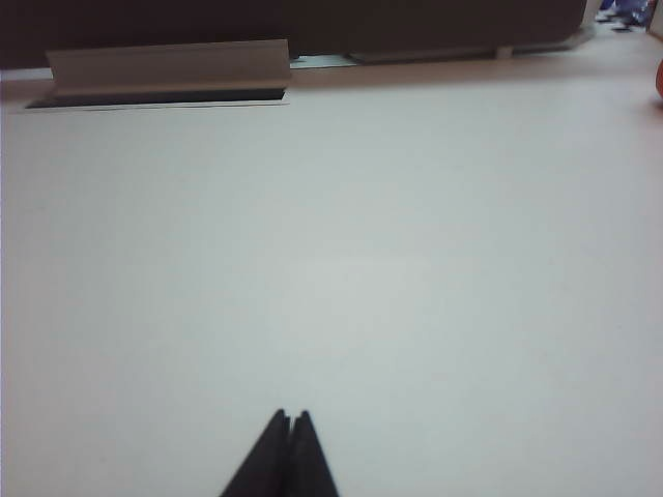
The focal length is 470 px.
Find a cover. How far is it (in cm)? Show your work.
Pixel: (170, 63)
Edge pixels: (52, 75), (291, 71)
Size in the image = √((291 - 52)² + (75 - 71)²) = 239 px
Actual size ≈ 37.4 cm
Depth = focal length × actual size / size in the image = 470 × 37.4 / 239 = 73.5 cm
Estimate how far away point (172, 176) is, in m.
0.476
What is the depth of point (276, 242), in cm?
37.3
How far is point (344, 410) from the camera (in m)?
0.249
